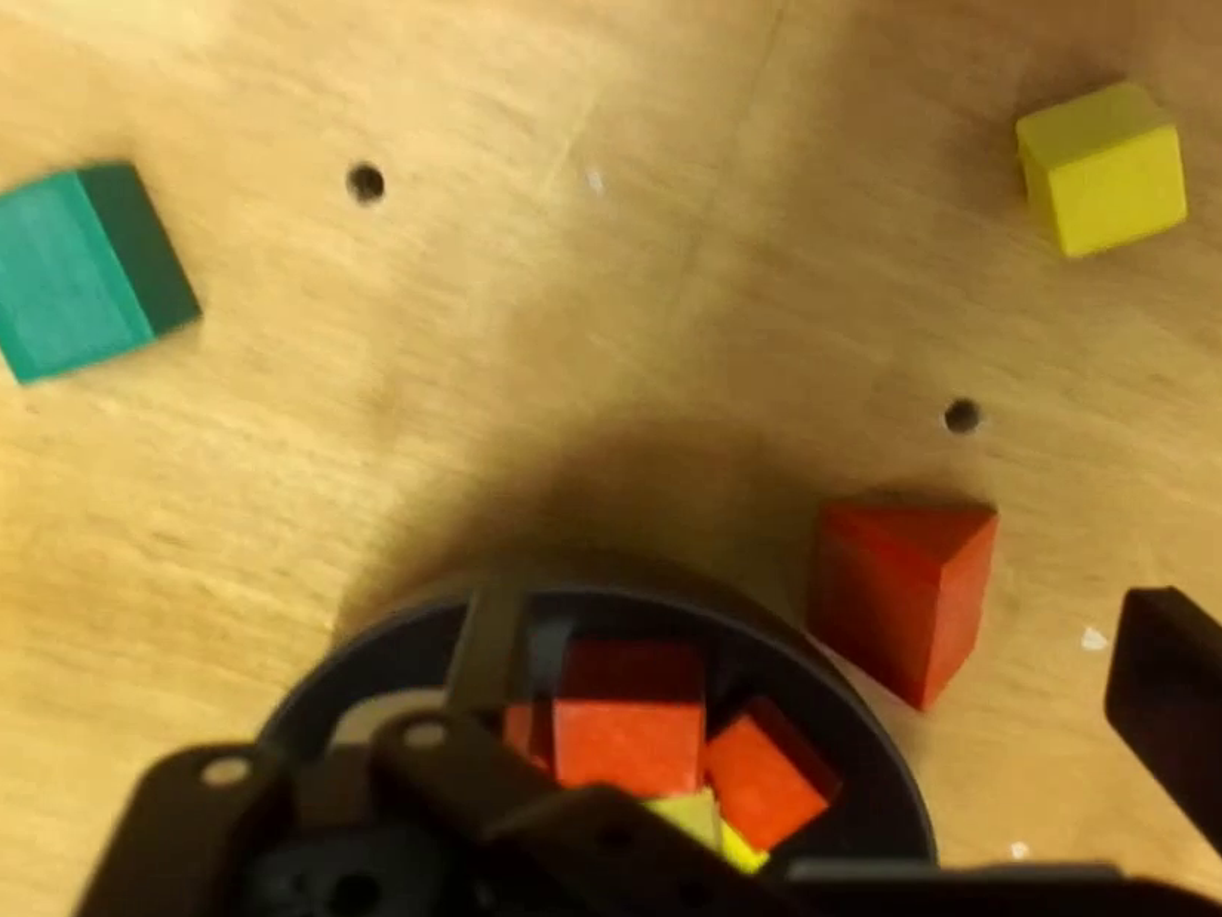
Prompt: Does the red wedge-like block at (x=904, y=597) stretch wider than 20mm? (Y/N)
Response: Y

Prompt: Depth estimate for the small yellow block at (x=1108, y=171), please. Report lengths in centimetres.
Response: approx. 23.6cm

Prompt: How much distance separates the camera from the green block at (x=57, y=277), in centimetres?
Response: approx. 24.6cm

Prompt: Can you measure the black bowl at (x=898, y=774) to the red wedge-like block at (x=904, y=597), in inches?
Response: approx. 1.7in

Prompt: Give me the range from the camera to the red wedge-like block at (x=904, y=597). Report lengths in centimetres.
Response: approx. 26.0cm

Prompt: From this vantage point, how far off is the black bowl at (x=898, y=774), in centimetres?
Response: approx. 25.9cm

